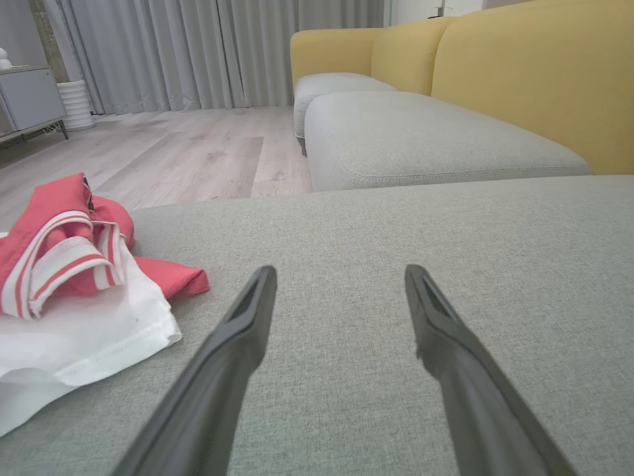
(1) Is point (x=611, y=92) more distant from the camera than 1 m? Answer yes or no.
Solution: No.
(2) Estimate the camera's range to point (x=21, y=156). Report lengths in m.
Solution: I'd say 2.20 m.
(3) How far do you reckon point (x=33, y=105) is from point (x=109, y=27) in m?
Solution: approx 1.46 m
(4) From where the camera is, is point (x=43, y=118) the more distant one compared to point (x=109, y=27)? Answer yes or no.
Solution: No.
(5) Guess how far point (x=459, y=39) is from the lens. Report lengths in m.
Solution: That's 1.27 m.
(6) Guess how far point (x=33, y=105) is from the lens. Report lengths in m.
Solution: Close to 2.21 m.
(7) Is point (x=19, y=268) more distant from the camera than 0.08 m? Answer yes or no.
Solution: Yes.
